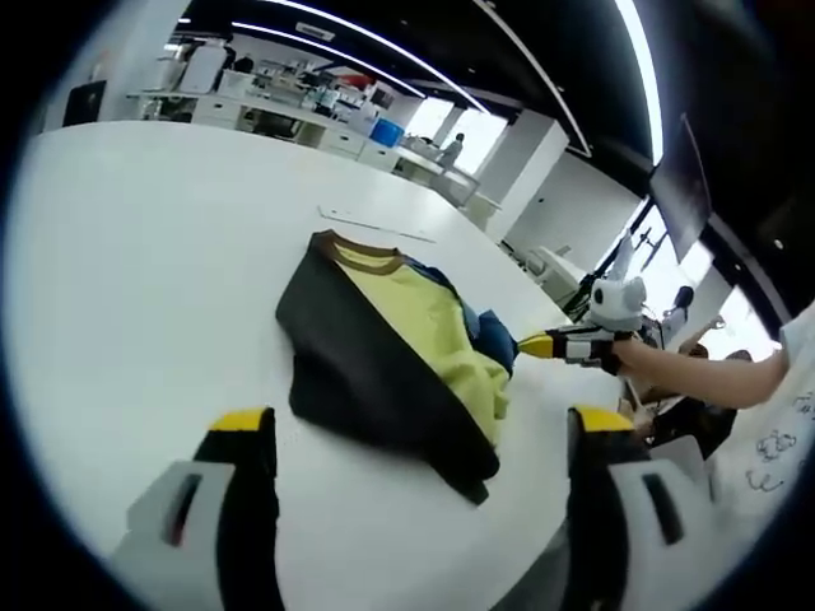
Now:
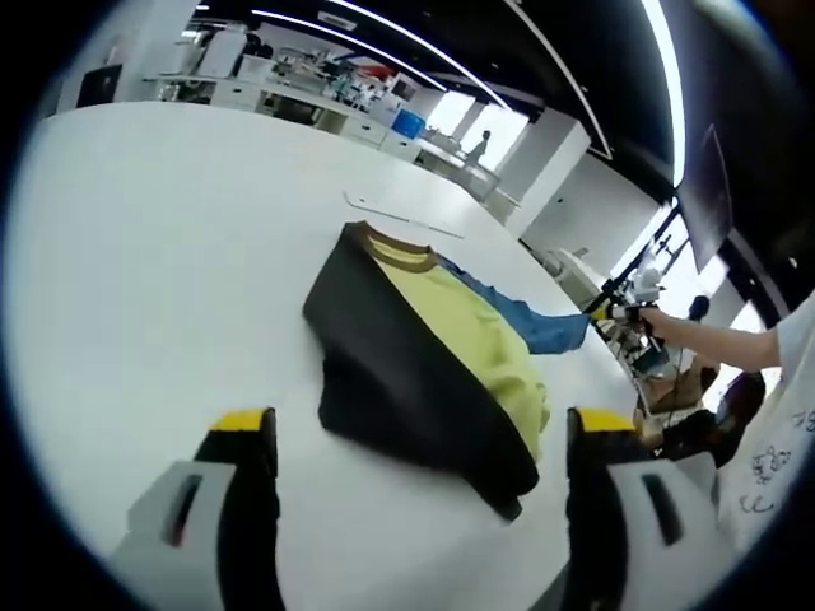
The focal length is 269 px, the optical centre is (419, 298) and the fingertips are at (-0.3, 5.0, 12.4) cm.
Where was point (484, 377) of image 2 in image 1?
[438, 366]
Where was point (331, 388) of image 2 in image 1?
[301, 381]
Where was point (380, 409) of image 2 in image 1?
[343, 397]
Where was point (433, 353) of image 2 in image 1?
[392, 346]
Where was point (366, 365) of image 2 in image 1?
[332, 360]
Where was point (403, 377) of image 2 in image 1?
[365, 369]
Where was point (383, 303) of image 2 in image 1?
[348, 304]
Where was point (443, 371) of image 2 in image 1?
[401, 362]
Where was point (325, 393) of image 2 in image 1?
[294, 385]
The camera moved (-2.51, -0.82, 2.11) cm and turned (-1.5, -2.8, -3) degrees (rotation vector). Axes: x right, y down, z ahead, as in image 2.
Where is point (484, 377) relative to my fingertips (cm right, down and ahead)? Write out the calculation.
Match in image 1: (438, 366)
Lens distortion: too large to triangulate
Depth by eye ≈ 19.8 cm
Right of the camera ≈ 5.0 cm
Down from the camera ≈ 6.1 cm
Offset = (right, down, depth) - fingertips = (5.0, 6.1, 19.8) - (-0.3, 5.0, 12.4) = (5.3, 1.1, 7.4) cm
If I closed now, would that point be between the fingertips? no
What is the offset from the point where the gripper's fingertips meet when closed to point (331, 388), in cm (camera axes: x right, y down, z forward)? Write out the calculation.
Match in image 1: (301, 381)
Lens distortion: small
Corrected for the turn = (301, 381) rotated by (1.5, 2.8, 3) degrees = (313, 366)
Shift in y = 366 - 388 = -22 px
Pixels from centre = 366 - 298 = 68 px
Depth = (focal length * move down - pixels from centre * move ahead) / shift = (269 * (-0.82) - 68 * 2.11) / (-22) = (-220.58 - 143.48) / (-22) = -364.06 / (-22) = 16.5 cm
Right of the camera ≈ -5.8 cm
Down from the camera ≈ 6.0 cm
Offset = (right, down, depth) - fingertips = (-5.8, 6.0, 16.5) - (-0.3, 5.0, 12.4) = (-5.5, 1.0, 4.1) cm
If I closed now, would that point be between the fingertips? no
